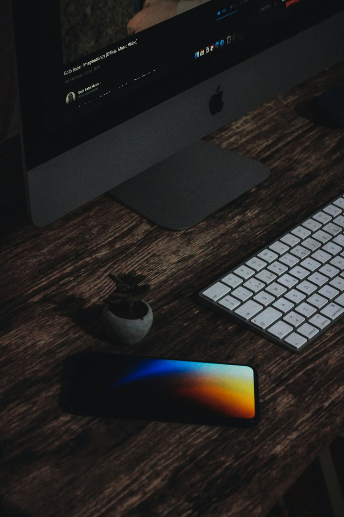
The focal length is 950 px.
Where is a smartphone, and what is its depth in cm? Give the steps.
Location: (163, 389)
Edge pixels: (70, 381), (257, 397)
Apparent span = sqrt((257 - 70)**2 + (397 - 381)**2) = 188 px
Real span ~ 14.4 cm
Distance from the camera = focal length * real span / apparent span = 950 * 14.4 / 188 = 72.8 cm
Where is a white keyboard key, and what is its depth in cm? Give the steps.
Location: (266, 317)
Edge pixels: (254, 323), (279, 311)
Apparent span = sqrt((279 - 254)**2 + (323 - 311)**2) = 28 px
Real span ~ 2.3 cm
Distance from the camera = focal length * real span / apparent span = 950 * 2.3 / 28 = 78.0 cm
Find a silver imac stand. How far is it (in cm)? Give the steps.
Location: (189, 185)
Edge pixels: (116, 200), (263, 165)
Apparent span = sqrt((263 - 116)**2 + (200 - 165)**2) = 151 px
Real span ~ 15.4 cm
Distance from the camera = focal length * real span / apparent span = 950 * 15.4 / 151 = 96.9 cm
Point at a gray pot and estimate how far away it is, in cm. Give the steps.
Location: (126, 326)
Edge pixels: (104, 325), (149, 327)
Apparent span = sqrt((149 - 104)**2 + (327 - 325)**2) = 45 px
Real span ~ 3.7 cm
Distance from the camera = focal length * real span / apparent span = 950 * 3.7 / 45 = 78.1 cm
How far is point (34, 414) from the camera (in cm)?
72.7
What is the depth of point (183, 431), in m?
0.714
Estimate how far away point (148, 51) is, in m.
0.827
